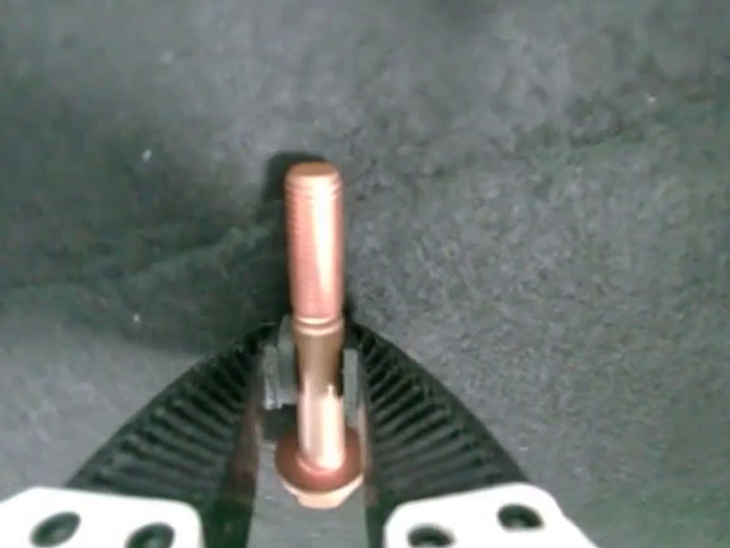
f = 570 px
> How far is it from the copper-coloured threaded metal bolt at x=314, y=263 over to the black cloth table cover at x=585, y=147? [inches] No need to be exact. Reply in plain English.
distance from the copper-coloured threaded metal bolt at x=314, y=263 to the black cloth table cover at x=585, y=147 is roughly 2 in
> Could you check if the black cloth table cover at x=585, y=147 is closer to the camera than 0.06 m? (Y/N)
N
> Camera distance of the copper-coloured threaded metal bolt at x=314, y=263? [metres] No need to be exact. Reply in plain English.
The depth of the copper-coloured threaded metal bolt at x=314, y=263 is 0.11 m.
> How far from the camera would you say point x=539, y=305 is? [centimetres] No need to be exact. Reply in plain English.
Seen from the camera, point x=539, y=305 lies at a depth of 12 cm.
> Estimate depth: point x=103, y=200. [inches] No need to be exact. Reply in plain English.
The camera sees point x=103, y=200 at a depth of 4 in.
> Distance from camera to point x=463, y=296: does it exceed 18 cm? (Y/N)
N
